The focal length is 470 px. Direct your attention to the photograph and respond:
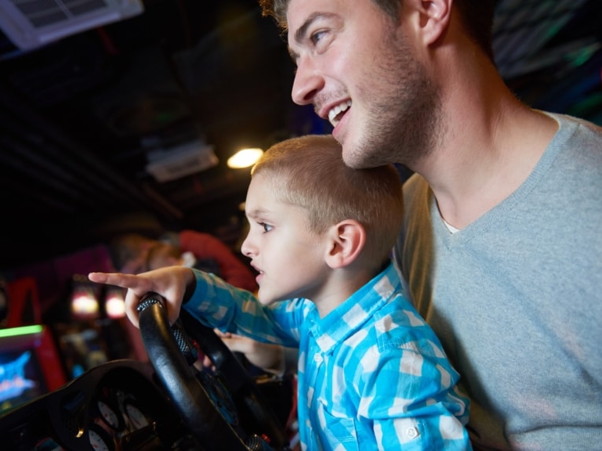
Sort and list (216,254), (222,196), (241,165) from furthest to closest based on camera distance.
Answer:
(222,196) → (241,165) → (216,254)

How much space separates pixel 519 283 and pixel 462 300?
148 mm

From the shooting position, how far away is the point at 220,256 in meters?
3.71

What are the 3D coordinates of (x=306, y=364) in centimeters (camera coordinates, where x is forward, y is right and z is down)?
(114, 1, 34)

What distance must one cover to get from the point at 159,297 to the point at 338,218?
16.3 inches

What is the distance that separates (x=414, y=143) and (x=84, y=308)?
501 cm

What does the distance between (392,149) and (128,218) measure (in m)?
5.42

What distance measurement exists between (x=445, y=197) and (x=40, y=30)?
2.12 meters

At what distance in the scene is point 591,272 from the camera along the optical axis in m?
0.72

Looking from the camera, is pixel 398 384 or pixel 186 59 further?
pixel 186 59

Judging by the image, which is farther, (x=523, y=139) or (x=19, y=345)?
(x=19, y=345)

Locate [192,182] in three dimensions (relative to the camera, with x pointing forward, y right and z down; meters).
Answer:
(6.48, -1.51, -0.60)

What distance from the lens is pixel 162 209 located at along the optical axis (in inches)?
258

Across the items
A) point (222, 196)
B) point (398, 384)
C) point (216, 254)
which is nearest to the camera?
point (398, 384)

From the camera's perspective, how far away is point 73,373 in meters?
4.19

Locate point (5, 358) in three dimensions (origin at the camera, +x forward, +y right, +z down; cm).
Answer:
(356, -226, 101)

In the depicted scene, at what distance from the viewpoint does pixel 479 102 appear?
3.13 ft

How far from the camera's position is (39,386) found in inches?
151

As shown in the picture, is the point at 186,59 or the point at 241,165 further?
the point at 241,165

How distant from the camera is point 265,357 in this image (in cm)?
134

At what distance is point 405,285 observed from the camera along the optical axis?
1228mm

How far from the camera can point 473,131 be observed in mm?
946

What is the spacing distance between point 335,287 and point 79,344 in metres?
4.31
